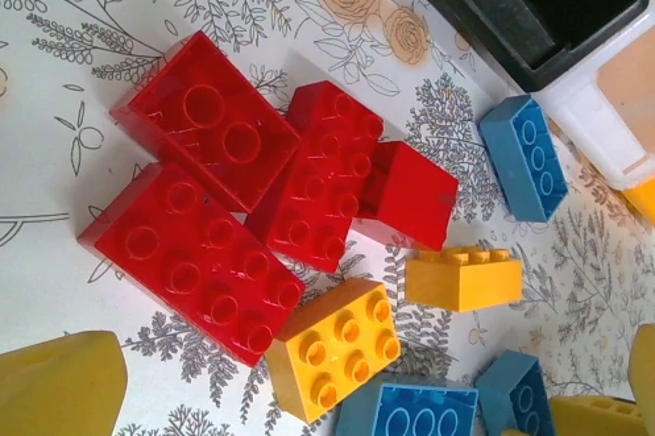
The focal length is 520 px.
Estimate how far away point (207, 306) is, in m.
0.149
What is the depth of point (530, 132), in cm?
27.5
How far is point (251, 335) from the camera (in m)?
0.156
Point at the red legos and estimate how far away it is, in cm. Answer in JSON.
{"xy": [323, 175], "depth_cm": 18.2}
